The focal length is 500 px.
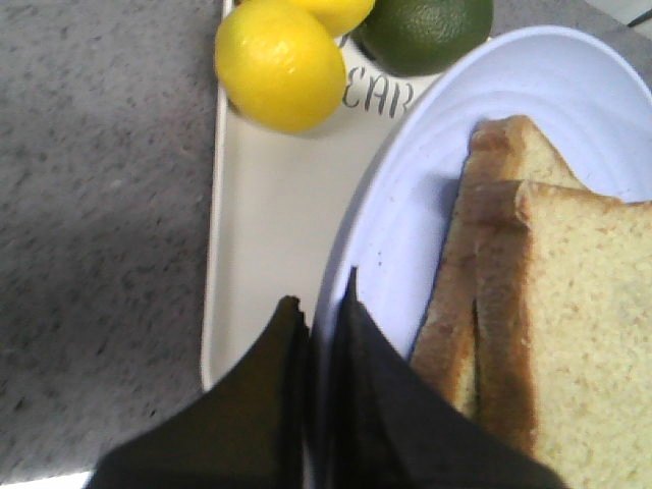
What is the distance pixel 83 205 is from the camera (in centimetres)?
22.7

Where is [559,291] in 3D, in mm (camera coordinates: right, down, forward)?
(74, 22, 160)

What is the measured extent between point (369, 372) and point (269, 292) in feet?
0.61

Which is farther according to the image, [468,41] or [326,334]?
[468,41]

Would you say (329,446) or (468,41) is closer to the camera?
(329,446)

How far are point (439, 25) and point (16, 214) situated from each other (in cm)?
24.7

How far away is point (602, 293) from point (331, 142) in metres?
0.18

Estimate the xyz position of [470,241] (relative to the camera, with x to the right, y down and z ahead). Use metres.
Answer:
(0.050, 0.007, 0.174)

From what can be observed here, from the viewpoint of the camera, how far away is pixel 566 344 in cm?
15.8

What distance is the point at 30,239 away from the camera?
213 mm

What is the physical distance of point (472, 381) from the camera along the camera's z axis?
15.6 centimetres

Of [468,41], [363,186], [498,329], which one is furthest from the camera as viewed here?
[468,41]

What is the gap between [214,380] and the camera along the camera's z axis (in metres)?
0.24

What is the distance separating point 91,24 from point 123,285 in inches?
5.05

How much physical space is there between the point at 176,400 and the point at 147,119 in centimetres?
13.6

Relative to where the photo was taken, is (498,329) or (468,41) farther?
(468,41)

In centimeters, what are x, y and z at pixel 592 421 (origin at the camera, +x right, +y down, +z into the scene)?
(8.3, 6.3, 15.8)

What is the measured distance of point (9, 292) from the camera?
20.5 centimetres

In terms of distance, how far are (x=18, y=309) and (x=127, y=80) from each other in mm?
118

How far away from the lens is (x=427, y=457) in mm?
61

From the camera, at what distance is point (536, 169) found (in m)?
0.18

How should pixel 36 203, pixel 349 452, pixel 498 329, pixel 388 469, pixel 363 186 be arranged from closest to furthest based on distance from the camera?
pixel 388 469
pixel 349 452
pixel 363 186
pixel 498 329
pixel 36 203

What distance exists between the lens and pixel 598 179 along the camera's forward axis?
0.23 metres
